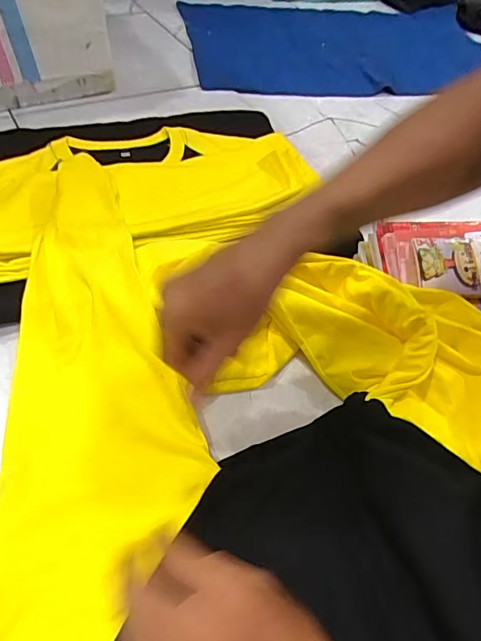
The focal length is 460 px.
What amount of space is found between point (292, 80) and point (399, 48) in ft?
0.975

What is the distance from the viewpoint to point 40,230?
55.5 centimetres

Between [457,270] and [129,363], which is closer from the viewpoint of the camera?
[129,363]

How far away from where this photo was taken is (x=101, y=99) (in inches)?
35.51

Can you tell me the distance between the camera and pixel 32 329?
18.85 inches

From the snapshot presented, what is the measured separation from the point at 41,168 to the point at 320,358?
472 mm

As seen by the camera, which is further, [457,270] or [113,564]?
[457,270]

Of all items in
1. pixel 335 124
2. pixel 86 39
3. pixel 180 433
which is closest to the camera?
pixel 180 433

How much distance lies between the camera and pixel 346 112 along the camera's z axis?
3.123 ft

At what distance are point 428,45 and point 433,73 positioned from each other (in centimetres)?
7.4

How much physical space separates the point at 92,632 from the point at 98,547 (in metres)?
0.056

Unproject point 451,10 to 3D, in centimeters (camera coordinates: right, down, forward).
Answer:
(57.2, -81.2, 132.4)

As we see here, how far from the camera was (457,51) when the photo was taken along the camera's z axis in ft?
4.078

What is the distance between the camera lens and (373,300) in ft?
1.516

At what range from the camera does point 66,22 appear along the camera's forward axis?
0.807 m

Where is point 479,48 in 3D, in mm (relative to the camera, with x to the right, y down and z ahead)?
(594, -654, 1201)

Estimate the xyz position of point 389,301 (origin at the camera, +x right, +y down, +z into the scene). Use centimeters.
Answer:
(14.9, -1.5, 45.4)

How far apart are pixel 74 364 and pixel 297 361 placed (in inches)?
8.98

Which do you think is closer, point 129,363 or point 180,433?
point 180,433

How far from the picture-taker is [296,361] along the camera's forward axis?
1.627 feet

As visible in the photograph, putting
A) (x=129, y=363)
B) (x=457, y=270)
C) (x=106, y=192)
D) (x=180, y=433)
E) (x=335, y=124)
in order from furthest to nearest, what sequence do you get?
(x=335, y=124), (x=106, y=192), (x=457, y=270), (x=129, y=363), (x=180, y=433)

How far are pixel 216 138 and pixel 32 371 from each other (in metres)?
0.485

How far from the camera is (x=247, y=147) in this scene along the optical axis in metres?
0.741
